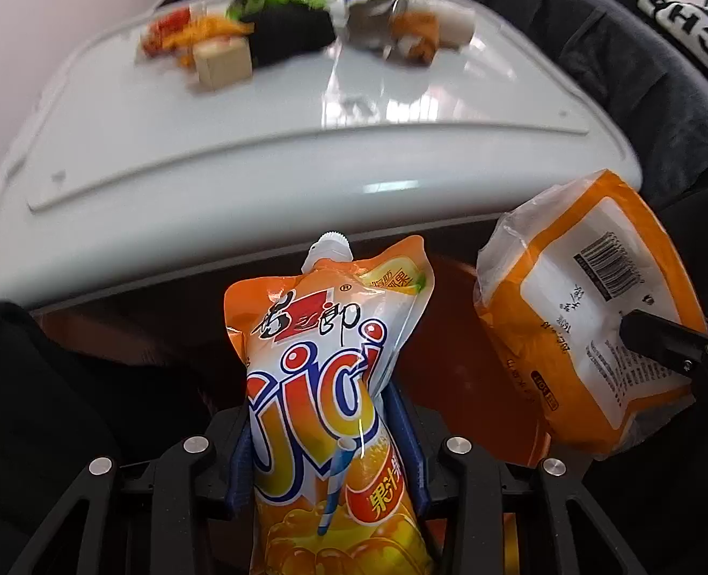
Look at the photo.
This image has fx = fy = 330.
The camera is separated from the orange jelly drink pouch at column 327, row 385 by 3.2in.
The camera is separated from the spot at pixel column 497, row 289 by 4.7in.
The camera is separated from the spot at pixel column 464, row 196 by 7.1in.
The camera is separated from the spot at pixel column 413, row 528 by 2.3in.
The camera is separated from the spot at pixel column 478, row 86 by 9.7in.
